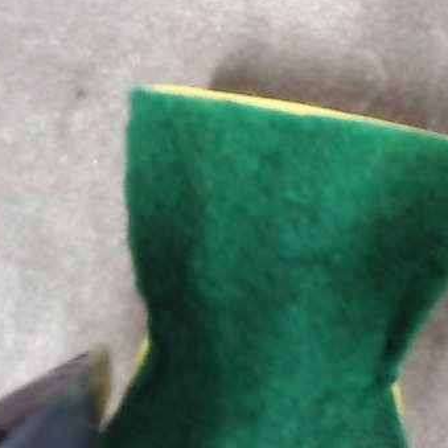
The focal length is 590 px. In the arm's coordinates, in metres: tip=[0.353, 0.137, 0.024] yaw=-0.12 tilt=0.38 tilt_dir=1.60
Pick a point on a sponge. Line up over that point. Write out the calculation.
Sponge: pixel (292, 328)
Spot straight below the gripper: (288, 360)
Offset right in the picture ~ 0.002 m
Offset up in the picture ~ 0.010 m
Picture right, in the arm's axes = (cos(yaw), sin(yaw)) = (cos(-0.12), sin(-0.12)) = (0.993, -0.120)
Picture up, in the arm's axes = (-sin(yaw), cos(yaw)) = (0.120, 0.993)
Move = offset right * picture right + offset up * picture up = 0.002 * (0.993, -0.120) + 0.010 * (0.120, 0.993) = (0.003, 0.010) m
Goal = tip + move = (0.353, 0.137) + (0.003, 0.010) = (0.356, 0.147) m
Distance to move = sqrt(0.003**2 + 0.010**2) = 0.010 m
Lined up to begin with (within 0.02 m)? 0.010 < 0.02, so yes
